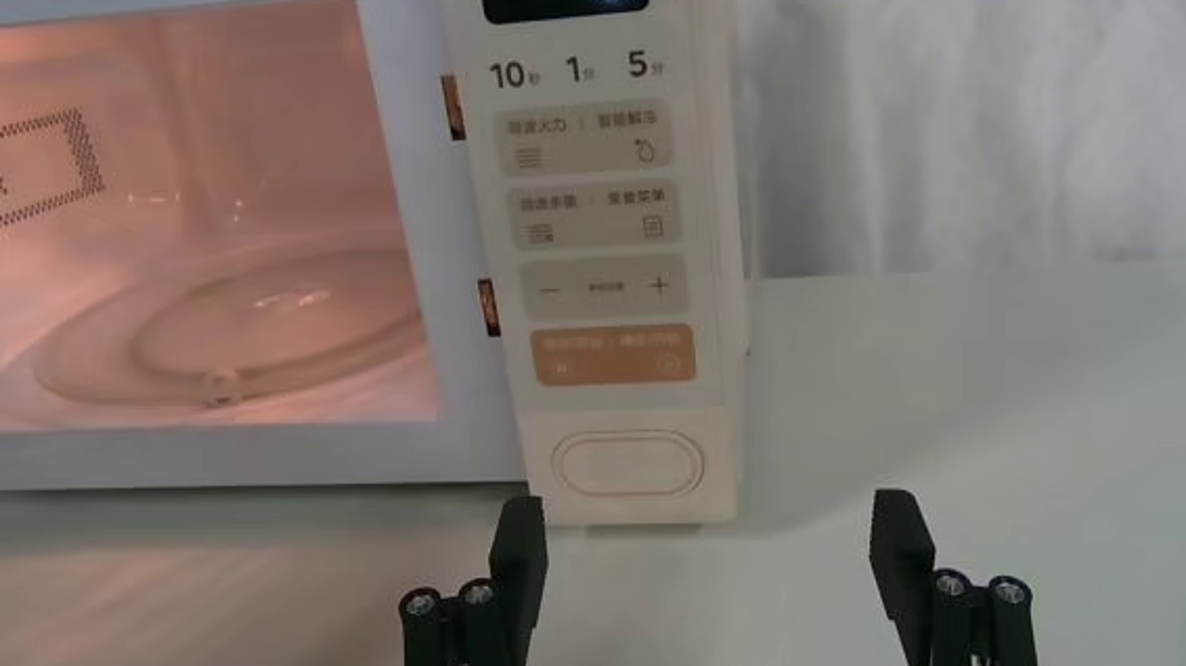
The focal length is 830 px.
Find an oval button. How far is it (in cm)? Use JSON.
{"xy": [625, 463], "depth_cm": 31.3}
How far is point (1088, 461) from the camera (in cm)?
35.5
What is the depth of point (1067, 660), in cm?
26.2
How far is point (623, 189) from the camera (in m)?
0.28
